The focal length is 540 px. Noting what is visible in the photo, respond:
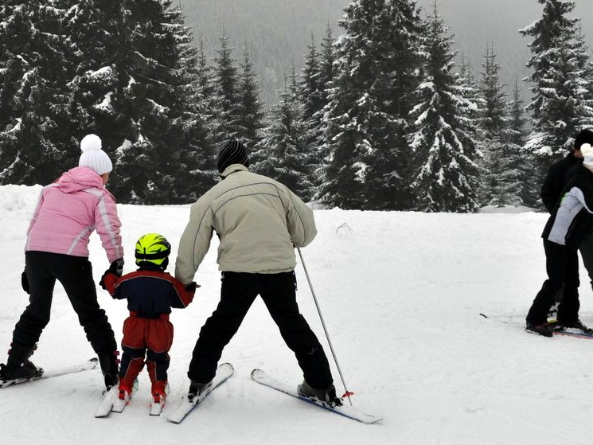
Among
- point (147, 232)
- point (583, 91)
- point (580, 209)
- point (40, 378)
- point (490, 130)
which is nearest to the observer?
point (40, 378)

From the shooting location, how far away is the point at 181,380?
16.1ft

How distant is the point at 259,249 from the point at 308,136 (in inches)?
1322

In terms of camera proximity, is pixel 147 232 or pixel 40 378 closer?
pixel 40 378

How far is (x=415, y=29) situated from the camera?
29614 mm

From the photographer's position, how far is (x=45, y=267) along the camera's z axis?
4.28m

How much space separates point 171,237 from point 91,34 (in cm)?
1902

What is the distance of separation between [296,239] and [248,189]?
0.58m

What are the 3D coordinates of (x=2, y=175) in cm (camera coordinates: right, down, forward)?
(-1268, -203, 2321)

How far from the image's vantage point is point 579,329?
6.40 m

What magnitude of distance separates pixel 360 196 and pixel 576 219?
21.9 meters

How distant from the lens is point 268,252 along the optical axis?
3968 millimetres

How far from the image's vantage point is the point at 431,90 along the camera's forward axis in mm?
27357

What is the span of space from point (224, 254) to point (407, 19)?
28.6 metres

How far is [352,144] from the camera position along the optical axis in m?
28.3

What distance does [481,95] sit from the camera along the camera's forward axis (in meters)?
43.5

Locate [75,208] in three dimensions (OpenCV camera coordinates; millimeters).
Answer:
(-1778, -115, 4322)

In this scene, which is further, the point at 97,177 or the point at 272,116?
the point at 272,116

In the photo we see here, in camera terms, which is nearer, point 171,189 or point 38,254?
point 38,254

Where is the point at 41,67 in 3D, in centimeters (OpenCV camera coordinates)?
(-1168, -712, 2464)

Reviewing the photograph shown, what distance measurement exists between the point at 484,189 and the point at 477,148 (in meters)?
13.9

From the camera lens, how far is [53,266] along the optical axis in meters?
4.25

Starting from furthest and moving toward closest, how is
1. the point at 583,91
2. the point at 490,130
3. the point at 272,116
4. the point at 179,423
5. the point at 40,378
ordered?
the point at 490,130 > the point at 272,116 > the point at 583,91 > the point at 40,378 > the point at 179,423
